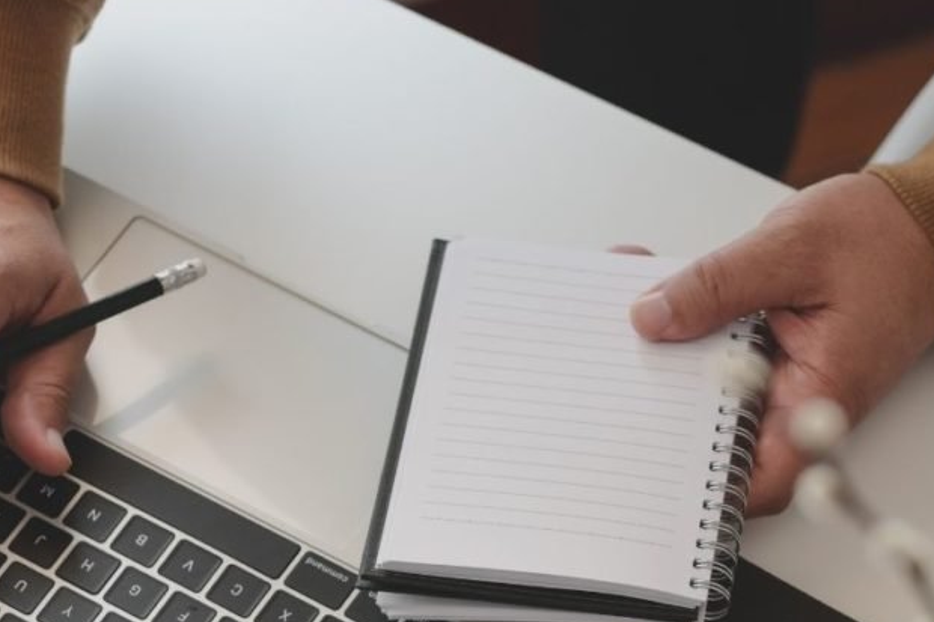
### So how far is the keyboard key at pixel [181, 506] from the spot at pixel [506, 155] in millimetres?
199

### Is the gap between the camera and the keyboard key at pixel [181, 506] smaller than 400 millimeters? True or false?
false

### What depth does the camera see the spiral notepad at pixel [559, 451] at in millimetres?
910

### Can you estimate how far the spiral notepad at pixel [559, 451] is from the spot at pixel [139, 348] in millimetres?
159

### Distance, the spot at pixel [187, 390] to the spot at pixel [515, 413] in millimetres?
118

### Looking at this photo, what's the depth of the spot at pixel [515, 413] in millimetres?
920

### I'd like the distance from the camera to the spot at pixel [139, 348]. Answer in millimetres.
982

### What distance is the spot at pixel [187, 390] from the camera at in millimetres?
969

